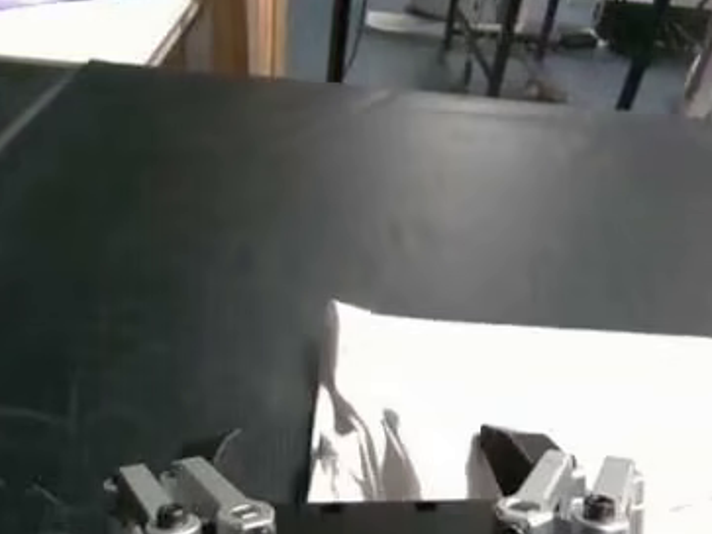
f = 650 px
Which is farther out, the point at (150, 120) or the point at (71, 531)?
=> The point at (150, 120)
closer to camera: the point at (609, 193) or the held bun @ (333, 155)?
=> Held bun not found
